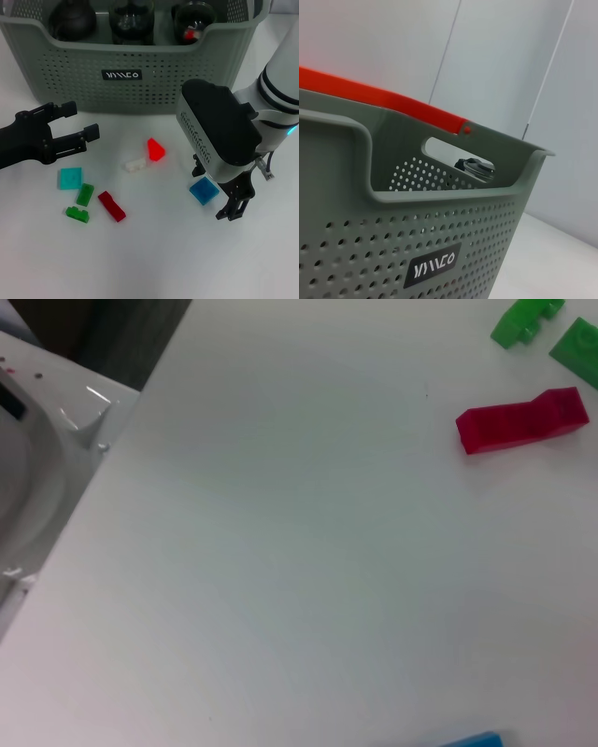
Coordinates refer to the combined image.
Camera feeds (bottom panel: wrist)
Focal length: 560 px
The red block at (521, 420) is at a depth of 220 millimeters.
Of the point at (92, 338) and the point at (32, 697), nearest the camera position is the point at (32, 697).
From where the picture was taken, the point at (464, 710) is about 206 millimeters away.
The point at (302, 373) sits 233 millimeters from the camera.
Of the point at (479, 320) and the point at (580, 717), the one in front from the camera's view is the point at (580, 717).
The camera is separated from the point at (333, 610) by 213 millimeters.
